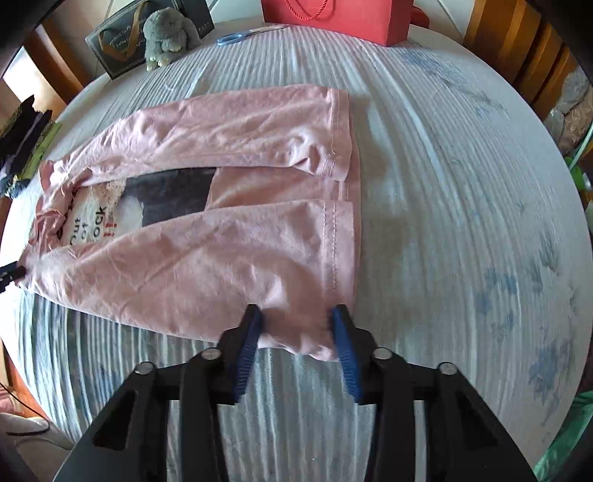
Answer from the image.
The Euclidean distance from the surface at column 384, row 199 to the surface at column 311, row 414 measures 5.9 inches.
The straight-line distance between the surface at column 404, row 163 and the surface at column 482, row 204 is 3.1 inches.
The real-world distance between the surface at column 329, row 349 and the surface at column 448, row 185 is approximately 6.0 inches.
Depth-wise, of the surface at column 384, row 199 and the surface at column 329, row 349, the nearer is the surface at column 329, row 349.
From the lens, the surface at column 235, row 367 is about 2.8 inches away.
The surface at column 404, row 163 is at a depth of 6.1 inches.
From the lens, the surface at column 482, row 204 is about 5.5 inches away.
